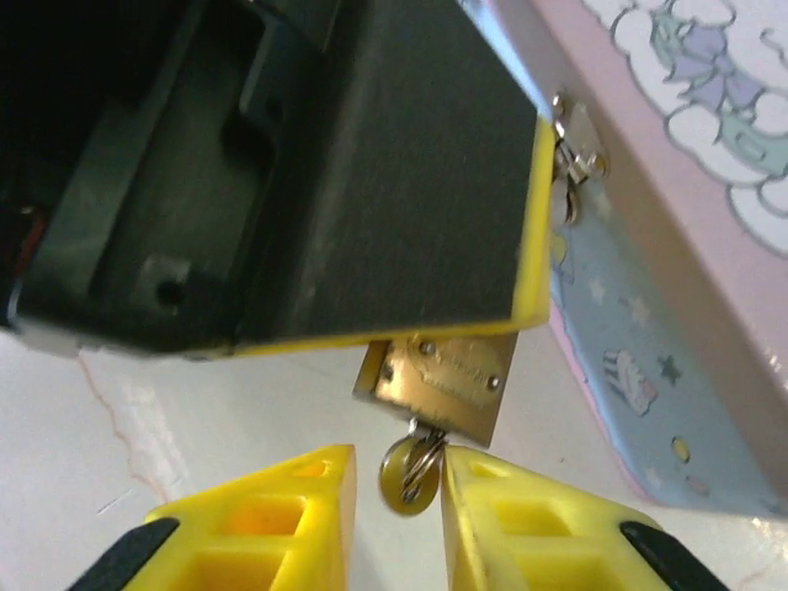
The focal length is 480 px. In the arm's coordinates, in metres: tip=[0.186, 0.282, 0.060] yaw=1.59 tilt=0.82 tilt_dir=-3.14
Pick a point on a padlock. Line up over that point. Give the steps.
Padlock: pixel (441, 376)
Where the gripper would land: (398, 468)
Gap right in the picture ≈ 0.008 m
Gap up in the picture ≈ 0.016 m
Picture right, in the arm's axes = (cos(yaw), sin(yaw)) = (cos(1.59), sin(1.59)) = (-0.019, 1.000)
Picture up, in the arm's axes = (-sin(yaw), cos(yaw)) = (-1.000, -0.019)
Move = gap right · picture right + gap up · picture up = 0.008 · (-0.019, 1.000) + 0.016 · (-1.000, -0.019) = (-0.016, 0.008) m
Goal = tip + move = (0.186, 0.282) + (-0.016, 0.008) = (0.170, 0.290) m
Length of the move = √((-0.016)² + 0.008²) = 0.018 m
Lined up before moving (within 0.02 m)? 0.018 < 0.02, so yes
